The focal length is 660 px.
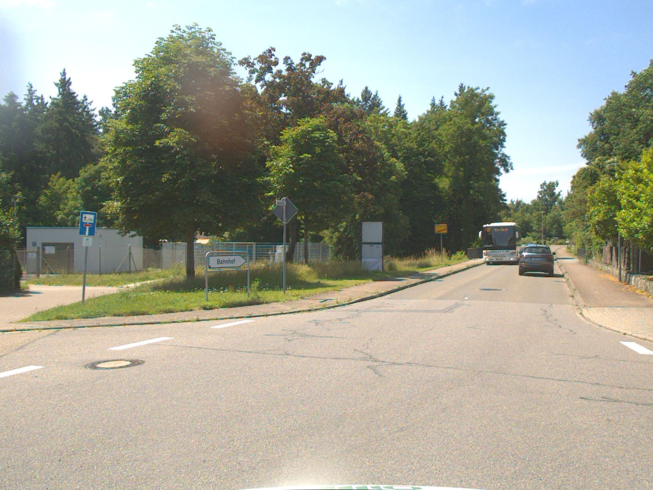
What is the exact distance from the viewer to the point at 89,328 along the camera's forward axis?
12.8 m

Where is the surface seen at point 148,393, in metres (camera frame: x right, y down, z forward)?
(-1.86, 1.48, 6.93)

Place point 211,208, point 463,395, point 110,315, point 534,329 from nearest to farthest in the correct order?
point 463,395, point 534,329, point 110,315, point 211,208

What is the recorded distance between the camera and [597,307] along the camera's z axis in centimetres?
1675

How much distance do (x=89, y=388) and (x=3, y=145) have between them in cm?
7893

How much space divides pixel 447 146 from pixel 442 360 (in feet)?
210

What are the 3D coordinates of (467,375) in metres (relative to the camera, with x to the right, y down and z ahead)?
(1.68, 1.48, 7.83)

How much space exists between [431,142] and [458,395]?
69273mm

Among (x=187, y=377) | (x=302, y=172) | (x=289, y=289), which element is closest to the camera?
(x=187, y=377)

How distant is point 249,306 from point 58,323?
16.6 ft

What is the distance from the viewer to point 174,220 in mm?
23653

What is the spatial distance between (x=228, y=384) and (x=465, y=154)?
65399 millimetres

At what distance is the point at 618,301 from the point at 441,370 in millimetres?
11862

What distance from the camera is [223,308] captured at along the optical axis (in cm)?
1679

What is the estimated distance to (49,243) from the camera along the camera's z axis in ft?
189

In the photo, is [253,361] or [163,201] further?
[163,201]

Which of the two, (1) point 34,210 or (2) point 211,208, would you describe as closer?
(2) point 211,208

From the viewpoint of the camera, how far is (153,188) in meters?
23.9

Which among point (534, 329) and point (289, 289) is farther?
point (289, 289)

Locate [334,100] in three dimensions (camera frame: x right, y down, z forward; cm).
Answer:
(41, -744, 3548)

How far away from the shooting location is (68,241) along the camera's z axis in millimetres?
57366

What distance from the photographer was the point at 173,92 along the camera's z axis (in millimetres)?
26609

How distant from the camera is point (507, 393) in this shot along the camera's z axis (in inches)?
274
